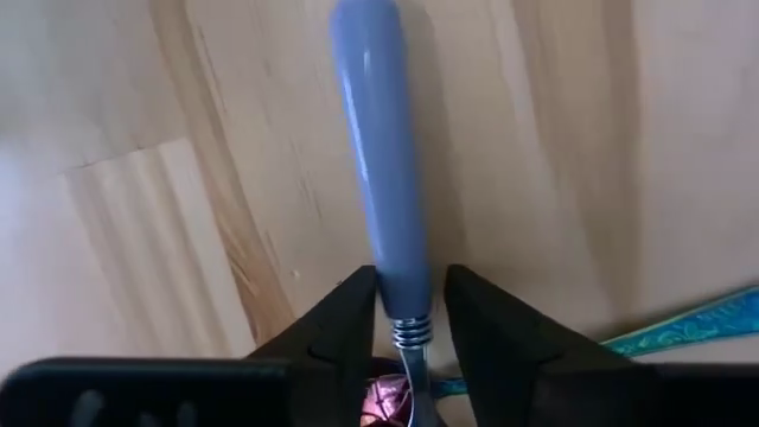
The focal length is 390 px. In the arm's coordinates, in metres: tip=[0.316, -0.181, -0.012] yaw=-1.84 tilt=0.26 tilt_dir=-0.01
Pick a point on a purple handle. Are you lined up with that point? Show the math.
Purple handle: at (386, 142)
Where the gripper would land: (417, 283)
Gap right in the picture: about -0.008 m
Gap up in the picture: about 0.037 m
Picture right, in the arm's axes = (cos(yaw), sin(yaw)) = (cos(-1.84), sin(-1.84)) = (-0.266, -0.964)
Picture up, in the arm's axes = (-sin(yaw), cos(yaw)) = (0.964, -0.266)
Move = gap right * picture right + gap up * picture up = -0.008 * (-0.266, -0.964) + 0.037 * (0.964, -0.266) = (0.038, -0.002) m
Goal = tip + move = (0.316, -0.181) + (0.038, -0.002) = (0.354, -0.183) m
Length of the move = sqrt(0.038^2 + (-0.002)^2) = 0.038 m
Lined up (within 0.02 m)? 0.038 >= 0.02, so no
